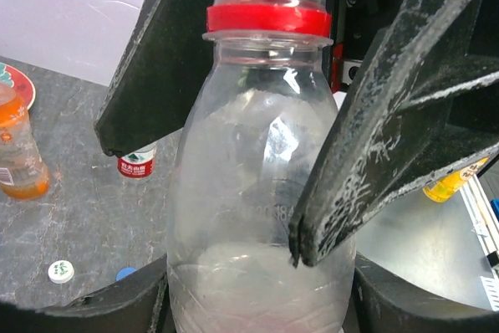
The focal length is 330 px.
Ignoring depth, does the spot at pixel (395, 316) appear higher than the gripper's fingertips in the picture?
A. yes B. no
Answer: B
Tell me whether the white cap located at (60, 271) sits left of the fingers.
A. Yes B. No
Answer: A
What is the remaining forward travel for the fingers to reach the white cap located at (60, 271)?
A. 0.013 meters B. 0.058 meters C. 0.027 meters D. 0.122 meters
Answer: D
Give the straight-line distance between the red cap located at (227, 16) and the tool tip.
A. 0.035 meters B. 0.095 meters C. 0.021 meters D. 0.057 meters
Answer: B
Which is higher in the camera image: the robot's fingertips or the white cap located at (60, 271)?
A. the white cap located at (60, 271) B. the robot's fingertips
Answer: B
